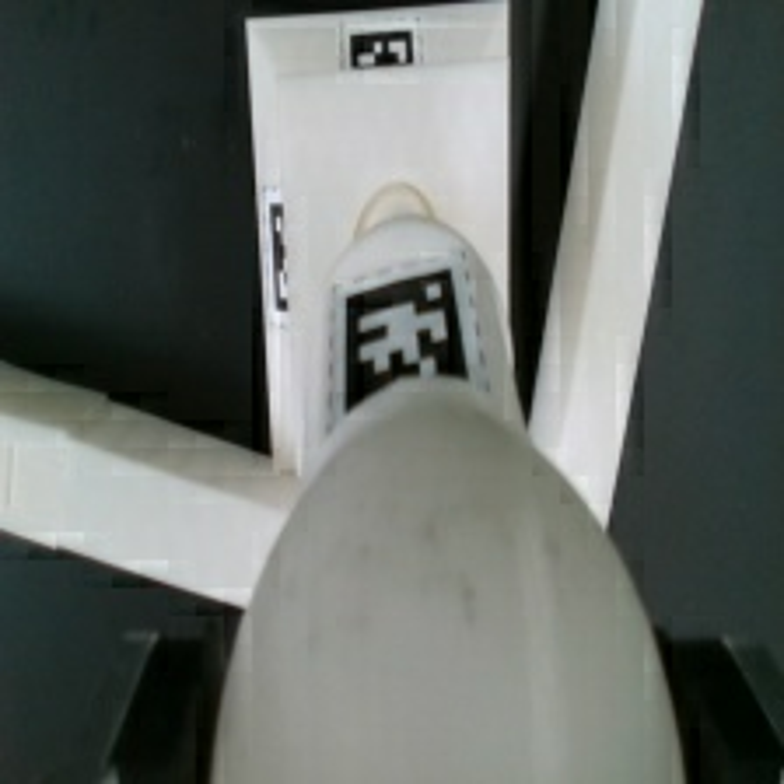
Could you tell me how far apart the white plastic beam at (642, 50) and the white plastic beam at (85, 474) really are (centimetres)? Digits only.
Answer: 18.5
